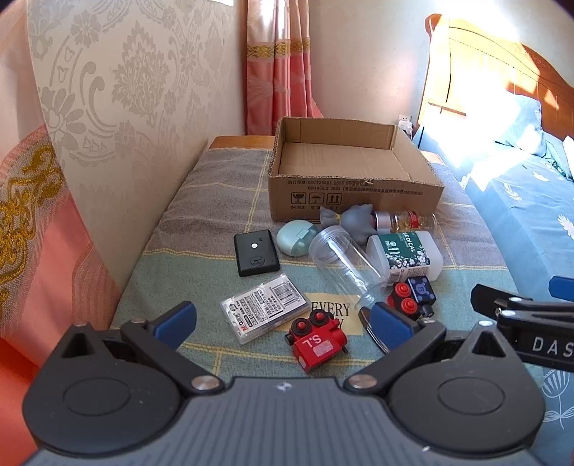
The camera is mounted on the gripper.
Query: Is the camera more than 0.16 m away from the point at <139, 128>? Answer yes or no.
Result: yes
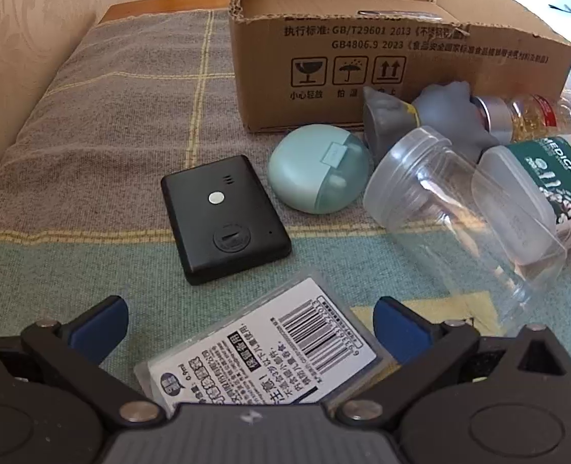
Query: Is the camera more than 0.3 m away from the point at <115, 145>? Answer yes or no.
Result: no
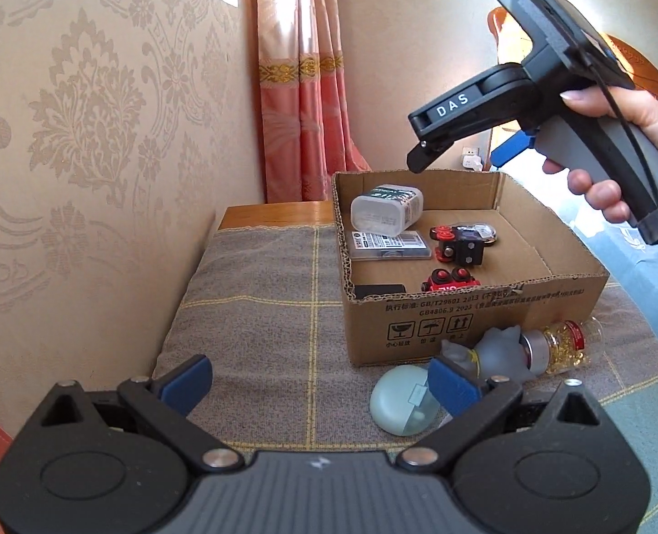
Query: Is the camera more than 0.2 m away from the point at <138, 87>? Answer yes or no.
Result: yes
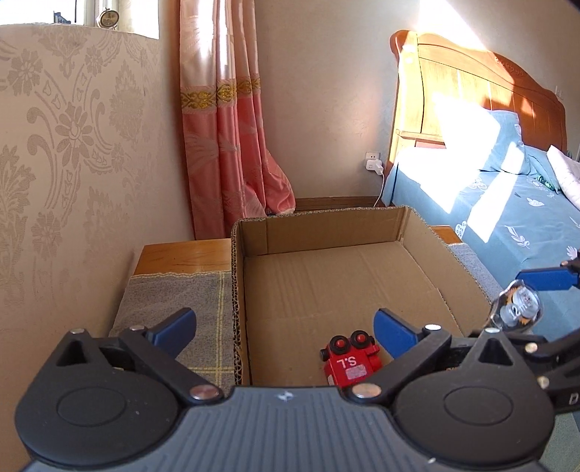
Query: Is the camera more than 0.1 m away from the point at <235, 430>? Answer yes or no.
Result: no
